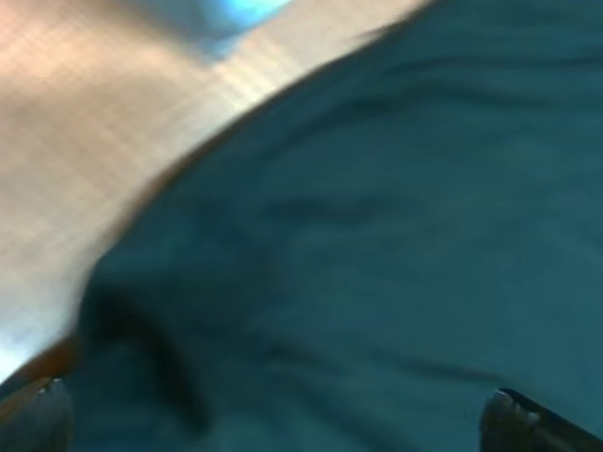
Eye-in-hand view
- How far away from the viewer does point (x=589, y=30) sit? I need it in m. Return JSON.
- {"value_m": 0.239}
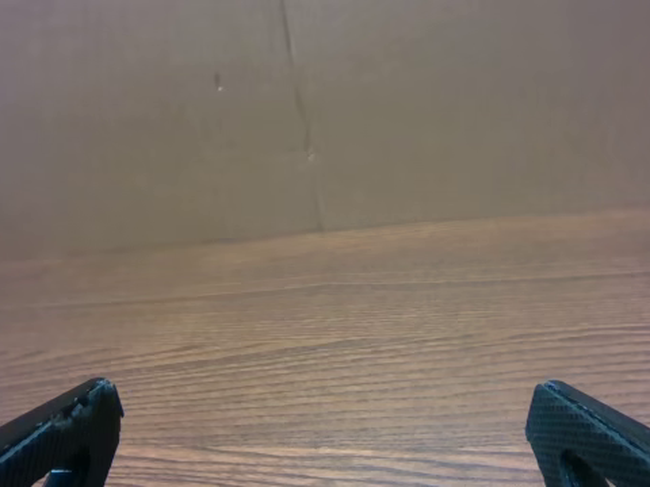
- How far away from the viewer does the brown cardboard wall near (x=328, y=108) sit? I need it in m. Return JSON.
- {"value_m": 0.564}
